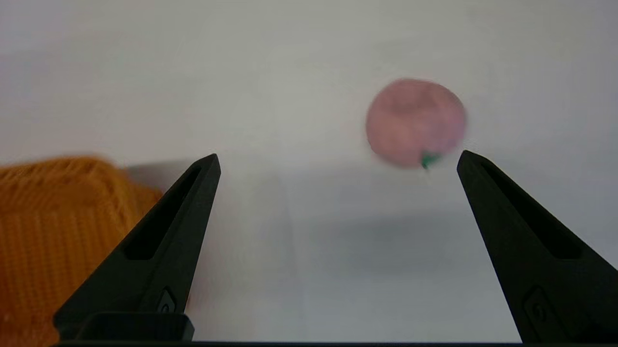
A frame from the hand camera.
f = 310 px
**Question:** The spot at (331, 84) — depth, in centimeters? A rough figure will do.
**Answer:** 26 cm

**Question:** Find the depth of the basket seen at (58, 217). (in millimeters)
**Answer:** 312 mm

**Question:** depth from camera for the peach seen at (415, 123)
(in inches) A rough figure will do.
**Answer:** 8 in

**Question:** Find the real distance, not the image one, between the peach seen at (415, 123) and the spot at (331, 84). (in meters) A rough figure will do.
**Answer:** 0.08 m

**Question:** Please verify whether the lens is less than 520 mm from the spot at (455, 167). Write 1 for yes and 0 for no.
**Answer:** 1

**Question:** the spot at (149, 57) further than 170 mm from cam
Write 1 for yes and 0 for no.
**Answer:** 1

